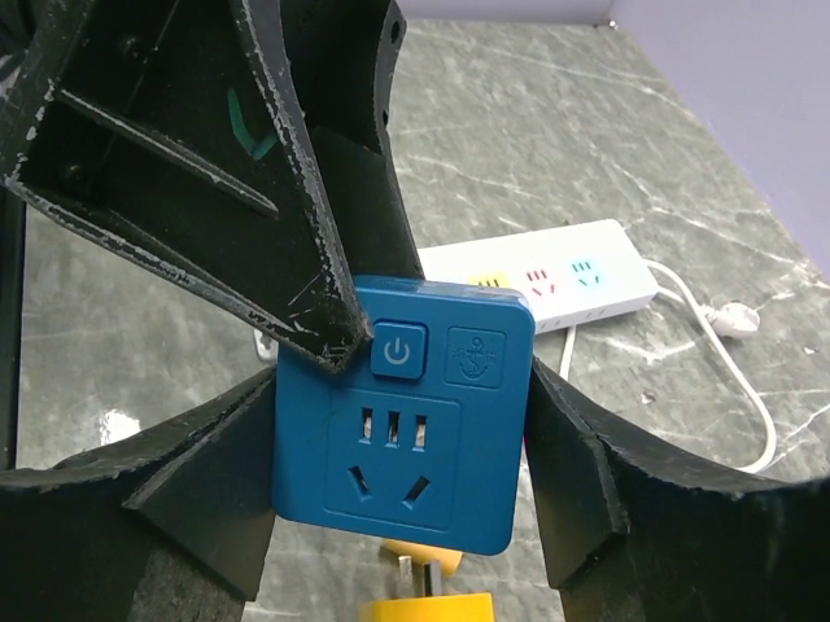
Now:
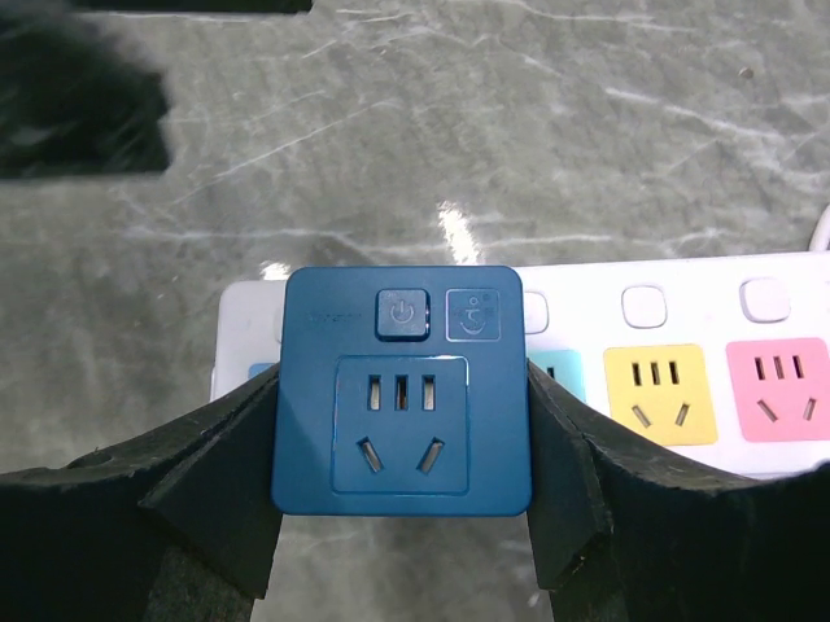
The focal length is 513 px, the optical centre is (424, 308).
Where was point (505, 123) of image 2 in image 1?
[447, 225]
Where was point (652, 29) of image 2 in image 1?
[521, 193]
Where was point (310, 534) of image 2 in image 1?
hidden
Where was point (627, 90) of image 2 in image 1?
[509, 220]
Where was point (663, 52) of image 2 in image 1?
[526, 205]
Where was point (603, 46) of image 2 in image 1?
[497, 197]
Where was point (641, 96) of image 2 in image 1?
[516, 224]
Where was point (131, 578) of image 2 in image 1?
on the gripper
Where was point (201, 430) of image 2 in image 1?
on the gripper
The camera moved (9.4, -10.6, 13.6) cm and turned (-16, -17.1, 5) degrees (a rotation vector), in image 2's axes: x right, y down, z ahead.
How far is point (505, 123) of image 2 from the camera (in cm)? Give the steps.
Match in image 1: (447, 225)
Lens distortion: small
With the camera's turn undone = (447, 225) rotated by (16, 17.1, -5) degrees = (603, 46)
Shift in x = 603 - 505 = 98 px
Pixels from centre = 603 - 424 = 179 px
Depth = (focal length · move right - pixels from centre · move ahead) / shift = (513 · 9.4 - 179 · 13.6) / 98 = (4822.2 - 2434.4) / 98 = 2387.8 / 98 = 24.4 cm
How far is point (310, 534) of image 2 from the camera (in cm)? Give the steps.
Match in image 1: hidden, so can't triangulate
Estimated depth ≈ 20.5 cm
